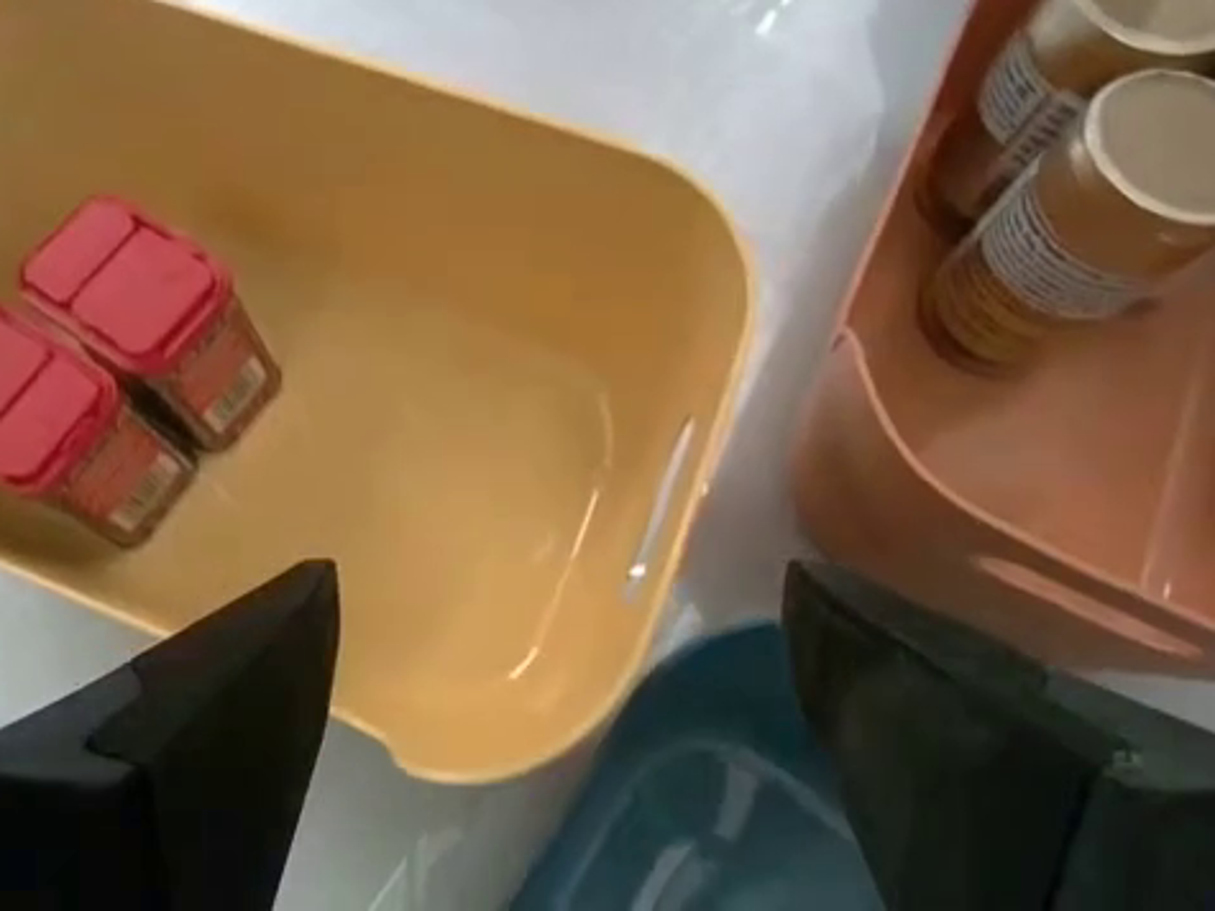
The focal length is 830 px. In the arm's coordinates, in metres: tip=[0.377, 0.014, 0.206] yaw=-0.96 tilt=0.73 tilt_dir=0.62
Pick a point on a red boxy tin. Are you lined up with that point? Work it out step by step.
Red boxy tin: pixel (121, 280)
Spot straight below the gripper: (529, 722)
Gap right in the picture ≈ -0.139 m
Gap up in the picture ≈ 0.139 m
Picture right, in the arm's axes = (cos(yaw), sin(yaw)) = (cos(-0.96), sin(-0.96)) = (0.574, -0.819)
Picture up, in the arm's axes = (-sin(yaw), cos(yaw)) = (0.819, 0.574)
Move = gap right · picture right + gap up · picture up = -0.139 · (0.574, -0.819) + 0.139 · (0.819, 0.574) = (0.034, 0.194) m
Goal = tip + move = (0.377, 0.014) + (0.034, 0.194) = (0.411, 0.208) m
Distance to move = √(0.034² + 0.194²) = 0.197 m
Lined up (within 0.02 m)? 0.197 ≥ 0.02, so no
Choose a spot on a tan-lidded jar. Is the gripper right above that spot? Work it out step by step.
Tan-lidded jar: pixel (1157, 177)
Spot straight below the gripper: (529, 722)
Gap right in the picture ≈ 0.206 m
Gap up in the picture ≈ 0.161 m
Picture right, in the arm's axes = (cos(yaw), sin(yaw)) = (cos(-0.96), sin(-0.96)) = (0.574, -0.819)
Picture up, in the arm's axes = (-sin(yaw), cos(yaw)) = (0.819, 0.574)
Move = gap right · picture right + gap up · picture up = 0.206 · (0.574, -0.819) + 0.161 · (0.819, 0.574) = (0.250, -0.076) m
Goal = tip + move = (0.377, 0.014) + (0.250, -0.076) = (0.627, -0.062) m
Distance to move = √(0.250² + (-0.076)²) = 0.261 m
Lined up (within 0.02 m)? 0.261 ≥ 0.02, so no
